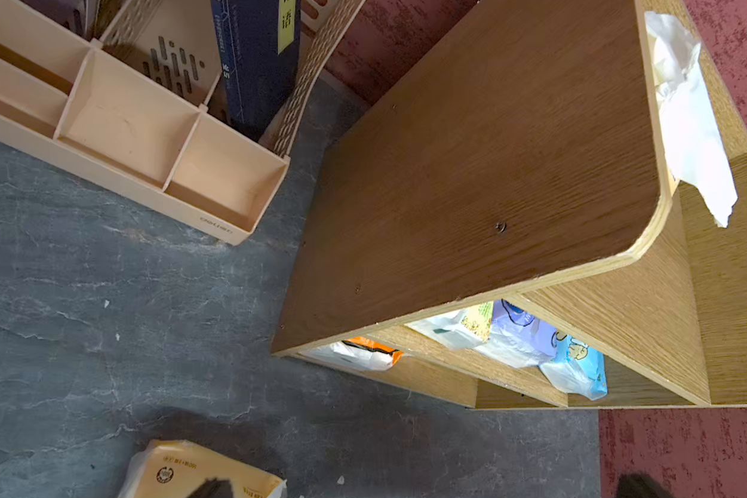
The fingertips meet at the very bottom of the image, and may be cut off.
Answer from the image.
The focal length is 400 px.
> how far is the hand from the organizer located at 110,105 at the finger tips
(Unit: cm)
42.4cm
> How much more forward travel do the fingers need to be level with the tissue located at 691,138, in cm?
23.0cm
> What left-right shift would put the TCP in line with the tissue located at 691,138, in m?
right: 0.188m
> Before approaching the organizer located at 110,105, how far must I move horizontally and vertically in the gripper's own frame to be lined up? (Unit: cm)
left: 27.9cm / up: 4.8cm
